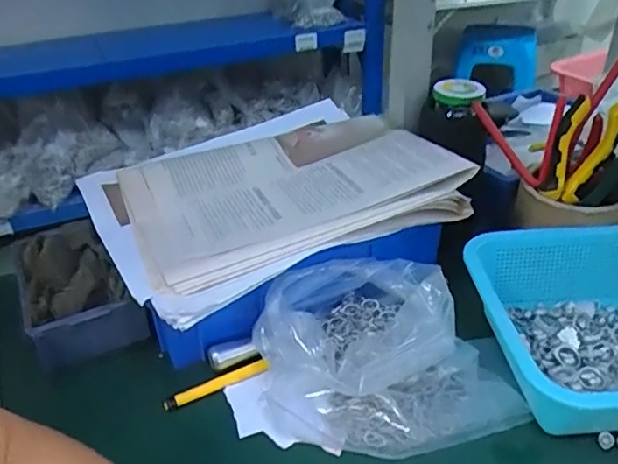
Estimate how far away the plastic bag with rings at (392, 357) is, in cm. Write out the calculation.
Opposite edges: (265, 410), (530, 410)
Physical size ≈ 20.2 cm
Size in pixels = 530 - 265 = 265 px
Focal length ≈ 570 px
Distance from the camera = focal length * physical size / size in pixels = 570 * 20.2 / 265 = 43.4 cm
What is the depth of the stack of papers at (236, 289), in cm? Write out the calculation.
Opposite edges: (93, 226), (347, 116)
Physical size ≈ 25.1 cm
Size in pixels = sqrt((347 - 93)^2 + (226 - 116)^2) = 277 px
Distance from the camera = focal length * physical size / size in pixels = 570 * 25.1 / 277 = 51.6 cm
